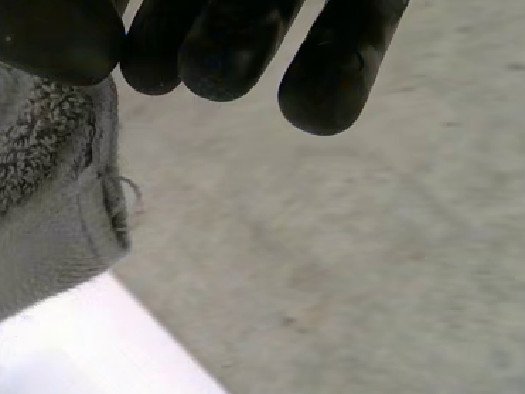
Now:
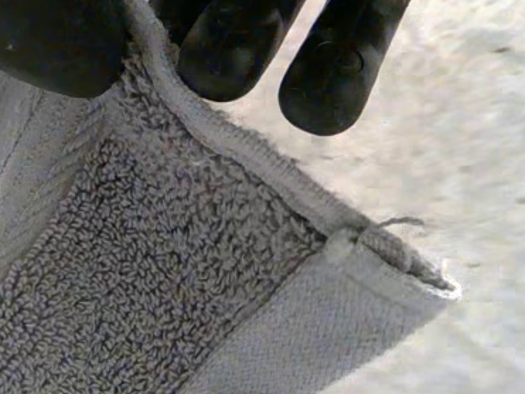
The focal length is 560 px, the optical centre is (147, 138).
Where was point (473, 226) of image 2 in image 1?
[459, 85]
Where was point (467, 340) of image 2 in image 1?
[427, 194]
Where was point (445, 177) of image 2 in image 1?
[443, 34]
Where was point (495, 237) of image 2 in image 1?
[478, 99]
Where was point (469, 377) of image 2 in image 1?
[420, 228]
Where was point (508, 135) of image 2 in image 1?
out of view
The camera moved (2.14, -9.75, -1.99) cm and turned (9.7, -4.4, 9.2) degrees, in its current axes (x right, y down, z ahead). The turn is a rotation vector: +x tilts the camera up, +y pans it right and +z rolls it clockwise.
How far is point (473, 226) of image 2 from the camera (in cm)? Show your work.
In image 1: (459, 85)
Lens distortion: small
Without the rotation = (459, 85) rotated by (-9.7, 4.4, -9.2) degrees = (509, 125)
Shift in y = 125 - 226 = -101 px
Pixels from centre = 125 - 138 = -13 px
Depth = (focal length * move down - pixels from centre * move ahead) / shift = (560 * (-9.75) - (-13) * (-1.99)) / (-101) = (-5460 - 25.87) / (-101) = -5485.87 / (-101) = 54.3 cm
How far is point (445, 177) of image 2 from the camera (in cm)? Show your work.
In image 1: (443, 34)
Lens distortion: small
Without the rotation = (443, 34) rotated by (-9.7, 4.4, -9.2) degrees = (479, 77)
Shift in y = 77 - 177 = -100 px
Pixels from centre = 77 - 138 = -61 px
Depth = (focal length * move down - pixels from centre * move ahead) / shift = (560 * (-9.75) - (-61) * (-1.99)) / (-100) = (-5460 - 121.39) / (-100) = -5581.39 / (-100) = 55.8 cm
